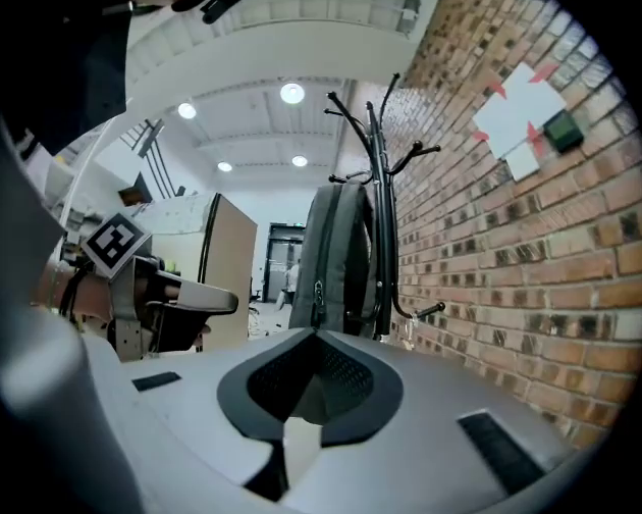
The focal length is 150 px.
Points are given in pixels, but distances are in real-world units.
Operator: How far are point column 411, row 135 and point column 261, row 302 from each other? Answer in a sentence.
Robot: The estimated distance from point column 261, row 302 to point column 411, row 135 is 5.161 meters.
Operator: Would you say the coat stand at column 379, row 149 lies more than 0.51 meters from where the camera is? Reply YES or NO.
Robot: NO
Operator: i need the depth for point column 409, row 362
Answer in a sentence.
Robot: The camera is separated from point column 409, row 362 by 0.063 meters.
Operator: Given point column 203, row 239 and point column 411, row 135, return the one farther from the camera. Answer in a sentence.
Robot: Checking point column 203, row 239 against point column 411, row 135, the farther from the camera turns out to be point column 203, row 239.
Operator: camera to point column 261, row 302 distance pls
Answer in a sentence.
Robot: Along the camera's viewing axis, point column 261, row 302 is 4.665 meters out.
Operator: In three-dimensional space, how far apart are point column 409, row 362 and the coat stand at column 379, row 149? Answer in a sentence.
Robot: The Euclidean distance from point column 409, row 362 to the coat stand at column 379, row 149 measures 0.462 meters.
